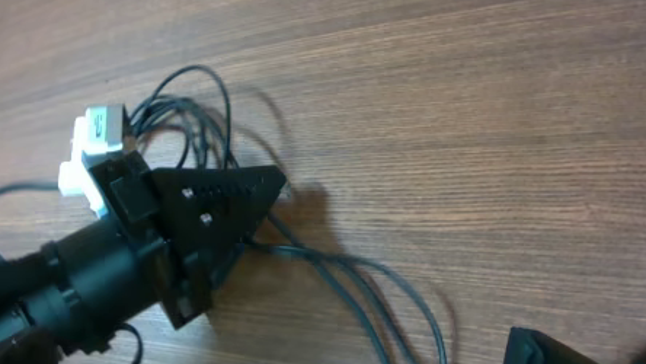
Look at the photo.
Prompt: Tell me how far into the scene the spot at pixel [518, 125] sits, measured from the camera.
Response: The depth is 28.1 centimeters.

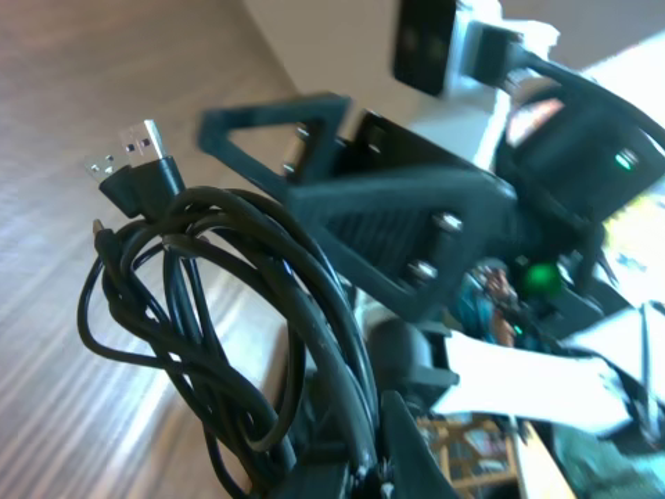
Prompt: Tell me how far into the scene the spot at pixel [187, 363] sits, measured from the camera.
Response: The depth is 11.5 centimeters.

